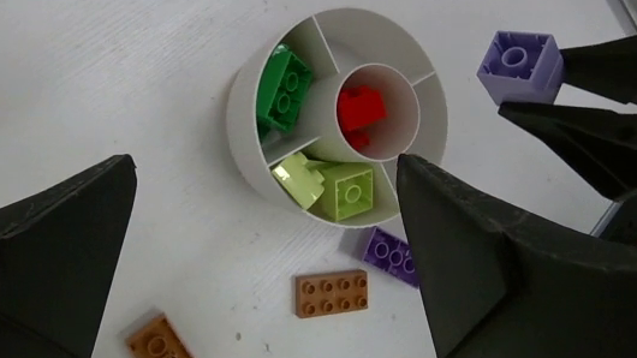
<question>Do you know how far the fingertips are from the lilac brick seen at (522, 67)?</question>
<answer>Estimated at 7.2 in.</answer>
